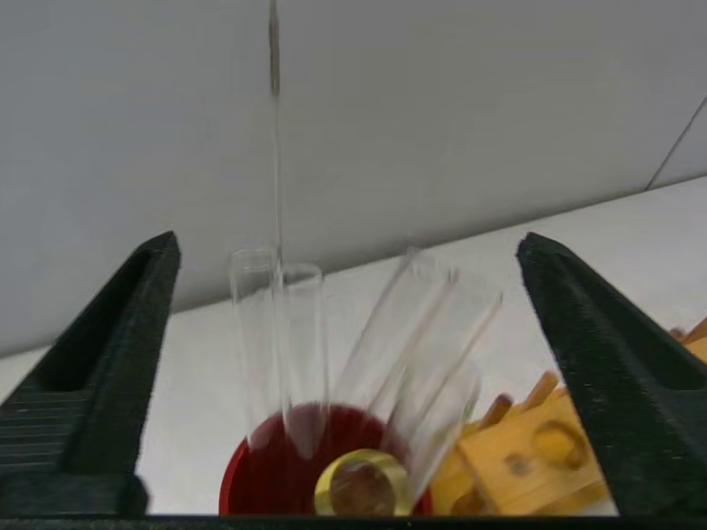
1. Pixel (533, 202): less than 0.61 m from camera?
Yes
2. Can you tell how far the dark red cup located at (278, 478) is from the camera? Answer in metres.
The dark red cup located at (278, 478) lies at roughly 0.211 m from the camera.
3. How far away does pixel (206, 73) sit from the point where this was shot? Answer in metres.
Pixel (206, 73) appears at a camera distance of 0.246 m.
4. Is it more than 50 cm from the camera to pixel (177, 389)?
No
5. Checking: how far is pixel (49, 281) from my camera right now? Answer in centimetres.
Measured from the camera, pixel (49, 281) is 28.8 cm away.
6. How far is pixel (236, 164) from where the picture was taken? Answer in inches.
The distance between the lens and pixel (236, 164) is 11.5 in.
